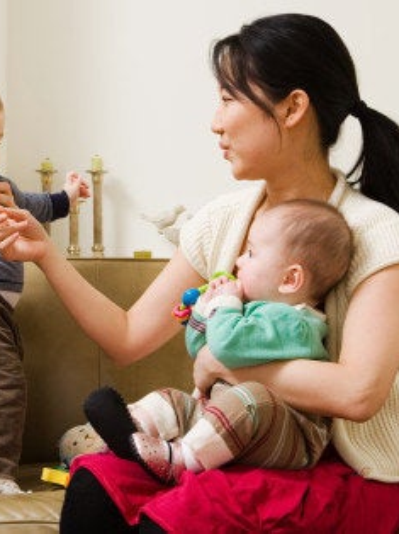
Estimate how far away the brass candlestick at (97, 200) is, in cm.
304.1
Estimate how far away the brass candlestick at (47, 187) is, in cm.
304.1
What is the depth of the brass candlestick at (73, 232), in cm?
300.0
